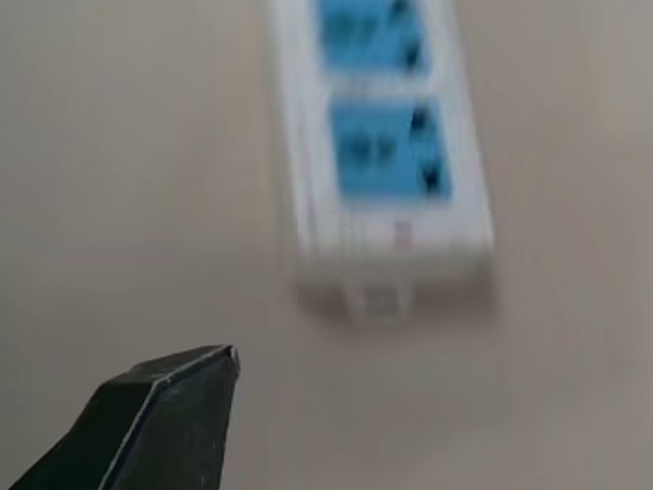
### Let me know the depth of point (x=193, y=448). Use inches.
3.4 in.

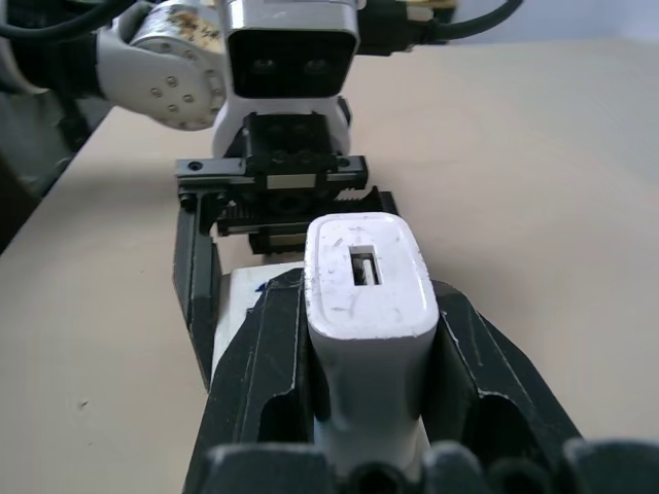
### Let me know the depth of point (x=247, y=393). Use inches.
2.3 in.

